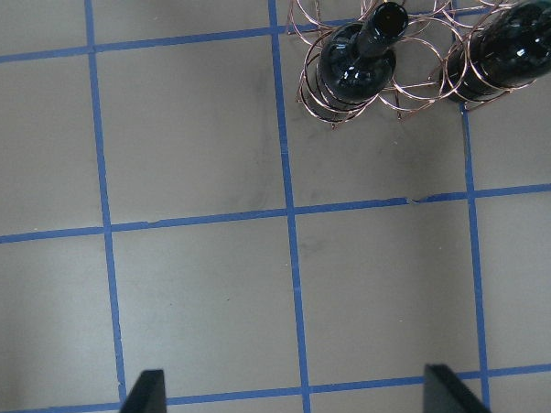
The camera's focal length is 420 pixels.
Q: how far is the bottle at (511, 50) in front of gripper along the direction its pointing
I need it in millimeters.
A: 252 mm
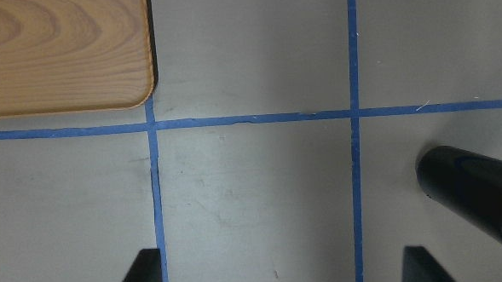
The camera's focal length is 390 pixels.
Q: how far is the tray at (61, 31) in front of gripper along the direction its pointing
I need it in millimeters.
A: 305 mm
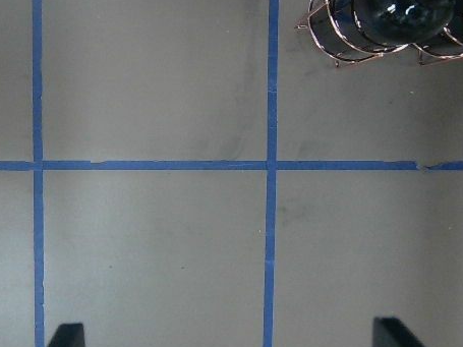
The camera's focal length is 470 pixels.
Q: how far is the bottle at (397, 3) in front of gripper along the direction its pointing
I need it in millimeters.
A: 168 mm
